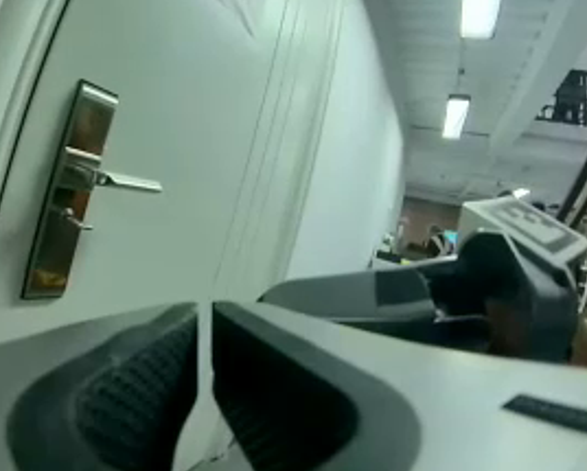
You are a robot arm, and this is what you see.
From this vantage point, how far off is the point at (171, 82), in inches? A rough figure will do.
I'd estimate 20 inches.
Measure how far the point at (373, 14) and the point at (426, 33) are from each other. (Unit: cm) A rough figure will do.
Estimated: 82 centimeters.
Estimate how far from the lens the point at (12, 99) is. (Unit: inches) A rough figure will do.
I'd say 11 inches.
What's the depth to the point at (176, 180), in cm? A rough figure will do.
That's 61 centimeters.
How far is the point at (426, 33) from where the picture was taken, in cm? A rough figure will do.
Somewhere near 225 centimeters.
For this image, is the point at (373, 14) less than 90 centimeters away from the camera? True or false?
false
